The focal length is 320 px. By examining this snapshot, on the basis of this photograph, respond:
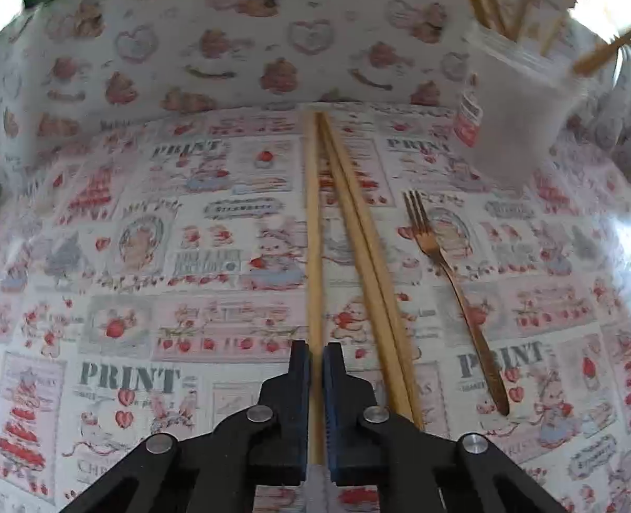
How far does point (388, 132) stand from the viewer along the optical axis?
0.231 m

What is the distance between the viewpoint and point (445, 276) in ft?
0.509

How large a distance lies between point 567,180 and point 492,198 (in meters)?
0.116

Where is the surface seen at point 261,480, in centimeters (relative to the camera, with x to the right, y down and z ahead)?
(-1.2, 5.1, 6.0)

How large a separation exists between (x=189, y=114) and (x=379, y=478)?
0.893ft

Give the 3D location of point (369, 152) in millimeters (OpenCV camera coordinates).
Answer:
(37, -72, 213)

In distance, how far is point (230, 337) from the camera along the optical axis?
0.131 metres

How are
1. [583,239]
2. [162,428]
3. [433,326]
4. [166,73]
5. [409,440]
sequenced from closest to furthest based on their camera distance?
[409,440] → [162,428] → [433,326] → [583,239] → [166,73]

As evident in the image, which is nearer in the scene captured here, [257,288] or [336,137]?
[257,288]

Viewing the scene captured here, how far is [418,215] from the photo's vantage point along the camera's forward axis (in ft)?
0.587

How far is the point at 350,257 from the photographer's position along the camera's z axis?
6.27 inches

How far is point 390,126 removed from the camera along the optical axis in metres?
0.237

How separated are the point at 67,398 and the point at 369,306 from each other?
0.490 ft

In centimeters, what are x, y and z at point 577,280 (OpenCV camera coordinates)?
(16.9, 1.4, 15.6)

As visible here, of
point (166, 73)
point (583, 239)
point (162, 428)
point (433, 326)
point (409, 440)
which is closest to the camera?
point (409, 440)

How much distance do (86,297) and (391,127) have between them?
239 mm

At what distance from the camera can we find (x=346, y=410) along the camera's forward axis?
0.076 meters

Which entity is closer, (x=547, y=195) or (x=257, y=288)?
(x=257, y=288)

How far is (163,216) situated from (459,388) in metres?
0.177

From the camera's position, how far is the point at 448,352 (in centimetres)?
13.1

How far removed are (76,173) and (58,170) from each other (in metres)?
0.030

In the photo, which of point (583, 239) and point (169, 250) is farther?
point (583, 239)

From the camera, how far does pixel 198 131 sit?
22.3cm
